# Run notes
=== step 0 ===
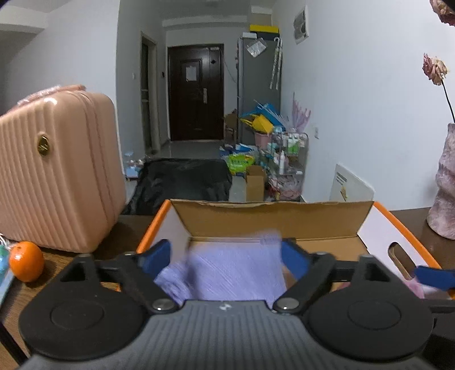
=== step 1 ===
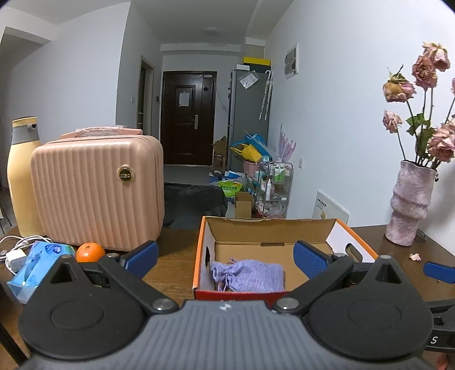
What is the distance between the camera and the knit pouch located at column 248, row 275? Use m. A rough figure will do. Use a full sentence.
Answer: The knit pouch located at column 248, row 275 sits 0.3 m from the camera.
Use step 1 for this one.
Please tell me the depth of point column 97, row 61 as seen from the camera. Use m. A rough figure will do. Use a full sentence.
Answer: As far as I can tell, point column 97, row 61 is 2.0 m from the camera.
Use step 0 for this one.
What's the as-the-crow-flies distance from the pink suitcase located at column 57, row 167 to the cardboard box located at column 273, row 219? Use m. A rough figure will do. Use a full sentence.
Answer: The distance of the pink suitcase located at column 57, row 167 from the cardboard box located at column 273, row 219 is about 0.3 m.
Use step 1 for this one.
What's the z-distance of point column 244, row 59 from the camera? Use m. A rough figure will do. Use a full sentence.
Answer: From where the picture was taken, point column 244, row 59 is about 2.7 m away.
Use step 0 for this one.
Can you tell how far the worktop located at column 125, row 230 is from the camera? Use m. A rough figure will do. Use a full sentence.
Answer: From the lens, the worktop located at column 125, row 230 is about 0.3 m away.
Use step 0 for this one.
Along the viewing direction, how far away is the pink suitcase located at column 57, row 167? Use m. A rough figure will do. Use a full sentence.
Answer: Relative to the camera, the pink suitcase located at column 57, row 167 sits at a depth of 0.2 m.
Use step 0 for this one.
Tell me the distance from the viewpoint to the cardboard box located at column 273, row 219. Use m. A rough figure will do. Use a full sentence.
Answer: The distance between the camera and the cardboard box located at column 273, row 219 comes out to 0.3 m.
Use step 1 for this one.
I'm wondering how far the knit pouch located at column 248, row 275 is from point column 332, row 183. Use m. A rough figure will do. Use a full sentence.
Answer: Point column 332, row 183 and the knit pouch located at column 248, row 275 sit about 1.2 m from each other.
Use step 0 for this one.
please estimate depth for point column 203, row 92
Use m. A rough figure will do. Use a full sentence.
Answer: The camera sees point column 203, row 92 at a depth of 4.1 m.
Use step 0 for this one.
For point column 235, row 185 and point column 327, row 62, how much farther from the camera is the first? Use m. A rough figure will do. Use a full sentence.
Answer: The extra depth of point column 235, row 185 over point column 327, row 62 is 1.1 m.
